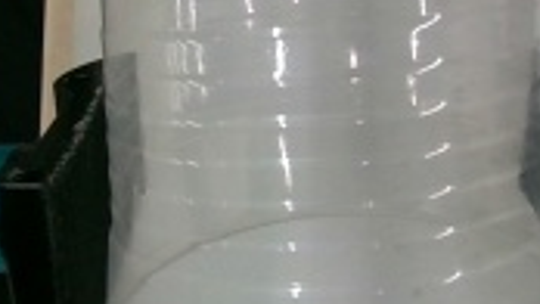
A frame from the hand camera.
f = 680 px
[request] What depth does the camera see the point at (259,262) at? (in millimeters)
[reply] 69 mm
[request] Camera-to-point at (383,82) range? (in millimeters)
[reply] 68 mm
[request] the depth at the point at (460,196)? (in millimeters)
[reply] 71 mm
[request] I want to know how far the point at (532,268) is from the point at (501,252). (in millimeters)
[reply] 5 mm
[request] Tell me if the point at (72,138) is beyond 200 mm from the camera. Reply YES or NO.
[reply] NO
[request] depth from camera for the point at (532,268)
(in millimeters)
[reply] 75 mm
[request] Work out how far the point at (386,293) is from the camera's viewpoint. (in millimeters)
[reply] 69 mm
